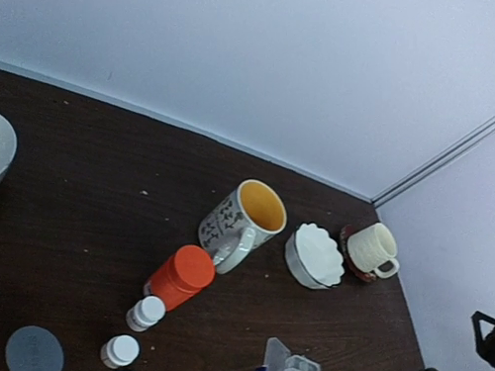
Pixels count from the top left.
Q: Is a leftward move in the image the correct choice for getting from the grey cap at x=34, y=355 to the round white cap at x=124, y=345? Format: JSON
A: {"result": "no"}
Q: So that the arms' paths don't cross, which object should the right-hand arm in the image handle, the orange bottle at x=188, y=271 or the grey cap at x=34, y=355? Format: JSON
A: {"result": "the orange bottle"}
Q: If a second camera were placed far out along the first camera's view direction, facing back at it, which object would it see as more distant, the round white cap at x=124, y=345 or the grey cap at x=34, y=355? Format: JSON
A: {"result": "the grey cap"}
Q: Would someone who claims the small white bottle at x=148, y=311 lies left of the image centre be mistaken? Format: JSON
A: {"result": "no"}
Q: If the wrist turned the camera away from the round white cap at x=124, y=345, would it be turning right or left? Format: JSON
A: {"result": "right"}
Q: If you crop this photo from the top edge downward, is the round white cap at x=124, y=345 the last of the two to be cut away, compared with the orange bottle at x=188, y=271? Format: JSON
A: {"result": "yes"}
